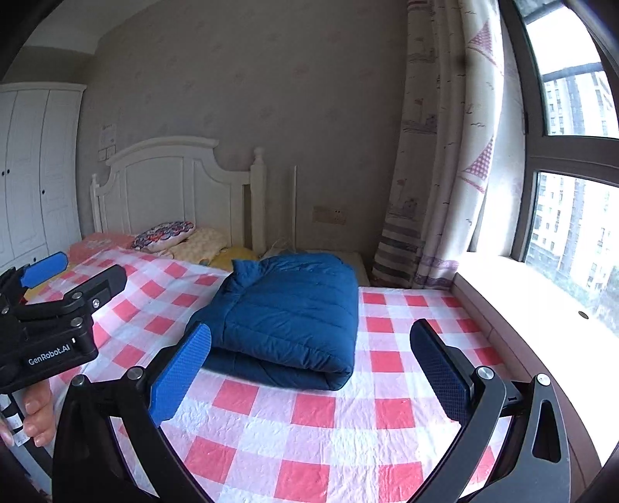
between pixel column 176, row 379 and pixel column 241, row 200 which is further from camera
Answer: Looks like pixel column 241, row 200.
Distance of pixel column 354, row 305 from the lens? Use millimeters.
Answer: Pixel column 354, row 305 sits about 416 millimetres away.
How far off is pixel column 165, row 119 from whoever took this picture? Use millimeters.
Answer: I'd say 1175 millimetres.
what is distance of pixel column 342, row 322 to the camera
Use millimeters.
Answer: It's about 346 millimetres away.
i need the depth for pixel column 298, row 161
Use millimeters.
Answer: 1216 millimetres or so.
Estimate how far from the lens pixel column 333, row 170 is. Use millimeters.
Answer: 1216 millimetres.
